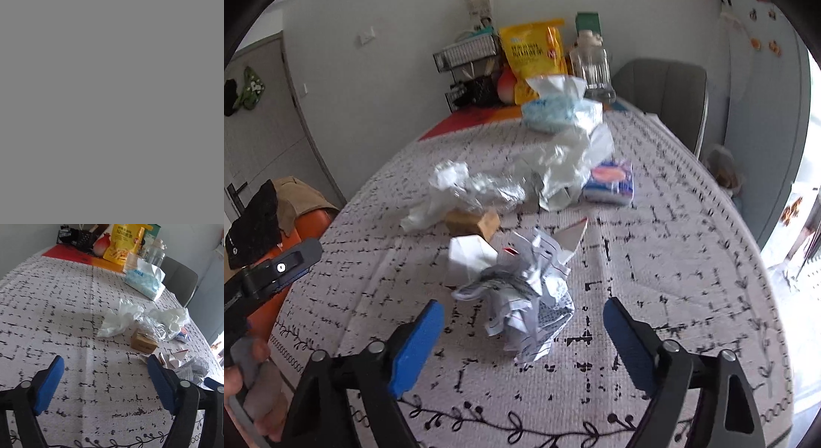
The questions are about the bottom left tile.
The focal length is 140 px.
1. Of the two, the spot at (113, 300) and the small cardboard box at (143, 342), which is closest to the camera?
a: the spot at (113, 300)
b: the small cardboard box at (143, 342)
b
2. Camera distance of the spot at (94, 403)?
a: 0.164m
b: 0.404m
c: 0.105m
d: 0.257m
a
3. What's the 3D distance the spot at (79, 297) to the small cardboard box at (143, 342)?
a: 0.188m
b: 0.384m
a
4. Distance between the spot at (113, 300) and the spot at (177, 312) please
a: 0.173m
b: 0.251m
a
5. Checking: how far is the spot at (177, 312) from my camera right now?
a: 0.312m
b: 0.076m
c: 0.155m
a
